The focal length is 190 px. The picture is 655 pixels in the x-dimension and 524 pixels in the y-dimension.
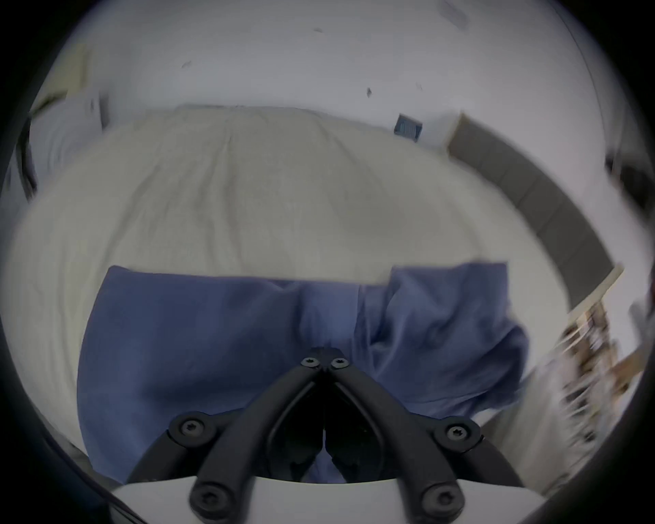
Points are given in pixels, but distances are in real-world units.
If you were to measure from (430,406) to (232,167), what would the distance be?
0.373 m

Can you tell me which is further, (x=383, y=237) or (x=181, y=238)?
(x=383, y=237)

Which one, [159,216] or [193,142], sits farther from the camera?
[193,142]

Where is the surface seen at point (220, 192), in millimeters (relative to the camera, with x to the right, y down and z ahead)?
(-133, -87, 208)

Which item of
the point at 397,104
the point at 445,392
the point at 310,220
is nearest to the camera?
the point at 445,392

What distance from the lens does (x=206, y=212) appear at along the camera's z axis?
0.605 feet

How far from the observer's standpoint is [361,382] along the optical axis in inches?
2.74

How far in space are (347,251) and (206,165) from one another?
248 mm

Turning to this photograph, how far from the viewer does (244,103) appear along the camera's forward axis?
2.345ft

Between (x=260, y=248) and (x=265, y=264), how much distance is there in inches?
0.75

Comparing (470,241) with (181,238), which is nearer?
(181,238)

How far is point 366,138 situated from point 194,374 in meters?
0.703

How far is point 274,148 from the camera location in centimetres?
31.5

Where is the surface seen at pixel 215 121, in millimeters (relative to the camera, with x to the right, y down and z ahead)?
(-304, -384, 378)

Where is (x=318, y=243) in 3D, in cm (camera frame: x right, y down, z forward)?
(-1.0, -2.1, 20.7)

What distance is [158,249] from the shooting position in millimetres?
142

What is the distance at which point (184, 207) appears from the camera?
0.588ft

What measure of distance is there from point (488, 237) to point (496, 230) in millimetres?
121

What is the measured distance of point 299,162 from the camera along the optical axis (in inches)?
11.81

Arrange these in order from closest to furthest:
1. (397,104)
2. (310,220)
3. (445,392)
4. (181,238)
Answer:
(445,392) → (181,238) → (310,220) → (397,104)

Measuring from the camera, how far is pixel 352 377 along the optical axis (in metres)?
0.074

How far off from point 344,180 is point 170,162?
300 mm

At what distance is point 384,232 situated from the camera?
0.255 m
